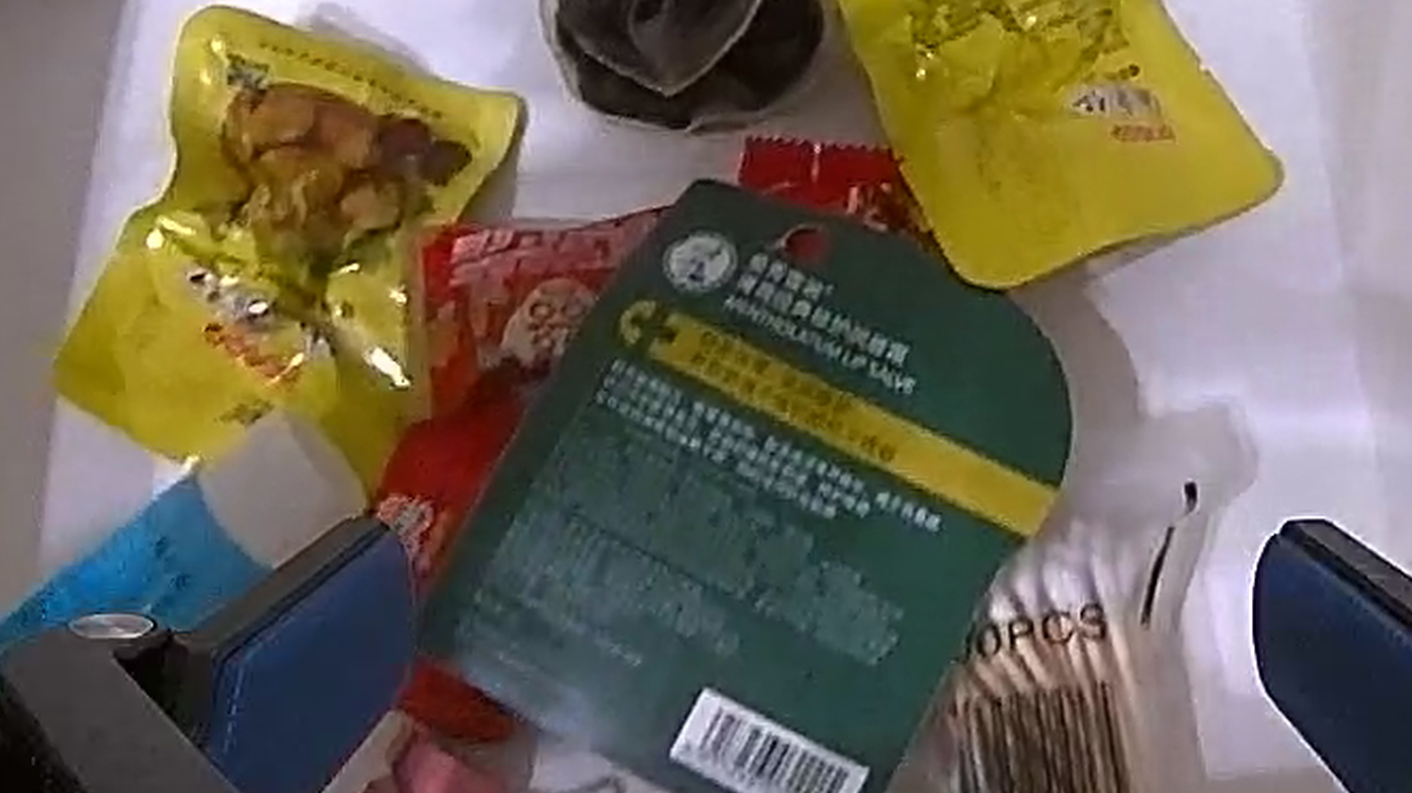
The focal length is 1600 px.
If crop_x is updated from the yellow snack pouch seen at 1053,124's center x to the green card packet seen at 721,566's center x, does the crop move toward the left or right?
[a] right
[b] left
Answer:
[b]
If a tool sweeps the yellow snack pouch leftward in the camera image, does the yellow snack pouch get closer to the green card packet seen at 721,566?
[a] yes
[b] no
Answer:
[a]
Using the usual image convention with the origin at the top-left corner, which has a smaller row index: the green card packet seen at 721,566 or the yellow snack pouch?
[a] the yellow snack pouch
[b] the green card packet
Answer:
[a]
With y growing downward, would a filter keeping objects whose y is greater than the y of the green card packet seen at 721,566 keep the yellow snack pouch?
[a] no
[b] yes
Answer:
[a]
